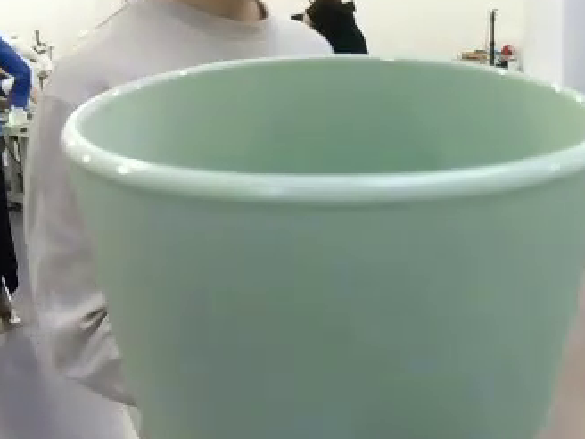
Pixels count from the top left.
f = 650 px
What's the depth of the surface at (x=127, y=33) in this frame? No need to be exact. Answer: about 24 inches
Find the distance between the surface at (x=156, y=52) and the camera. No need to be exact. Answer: about 24 inches
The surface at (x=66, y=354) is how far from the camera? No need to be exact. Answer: about 25 inches
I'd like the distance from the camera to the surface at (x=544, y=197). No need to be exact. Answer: about 2 inches
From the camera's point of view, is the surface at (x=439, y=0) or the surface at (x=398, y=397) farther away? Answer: the surface at (x=439, y=0)
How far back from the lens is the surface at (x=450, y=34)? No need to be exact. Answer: about 191 inches
